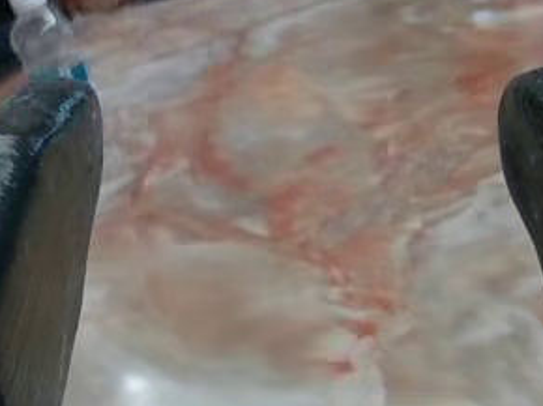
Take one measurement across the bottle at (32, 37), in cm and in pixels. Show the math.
Actual span: about 5.1 cm
Edges: (11, 45), (69, 25)
Apparent span = sqrt((69 - 11)^2 + (45 - 25)^2) = 61 px
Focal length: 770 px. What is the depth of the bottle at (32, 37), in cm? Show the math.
Distance = focal length * actual span / apparent span = 770 * 5.1 / 61 = 64.4 cm
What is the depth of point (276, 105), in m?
0.592
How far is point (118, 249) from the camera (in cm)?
44.5
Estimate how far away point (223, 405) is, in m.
0.304
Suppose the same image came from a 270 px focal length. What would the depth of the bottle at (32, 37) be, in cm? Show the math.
Distance = focal length * actual span / apparent span = 270 * 5.1 / 61 = 22.6 cm
